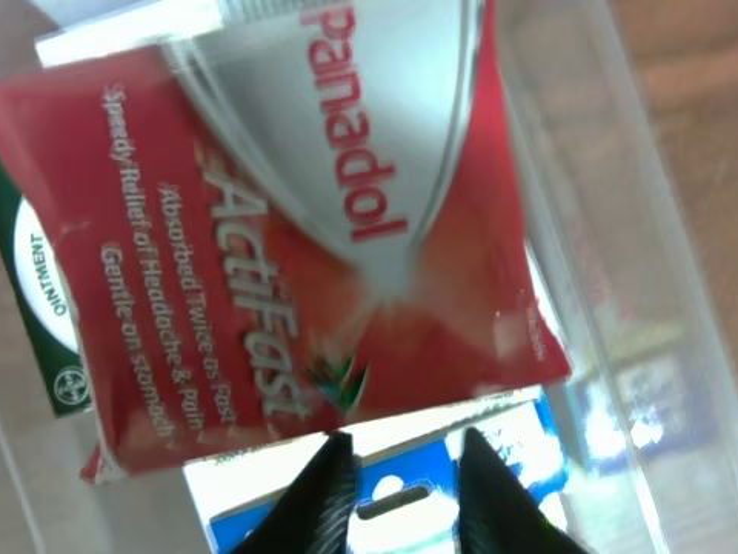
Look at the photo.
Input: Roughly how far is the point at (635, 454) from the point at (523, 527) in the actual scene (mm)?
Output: 135mm
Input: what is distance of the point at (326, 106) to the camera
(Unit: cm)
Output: 7.5cm
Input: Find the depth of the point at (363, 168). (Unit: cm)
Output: 7.5cm
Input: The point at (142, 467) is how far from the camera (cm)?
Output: 8.0cm
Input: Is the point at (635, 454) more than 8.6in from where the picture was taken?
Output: No
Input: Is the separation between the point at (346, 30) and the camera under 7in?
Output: Yes
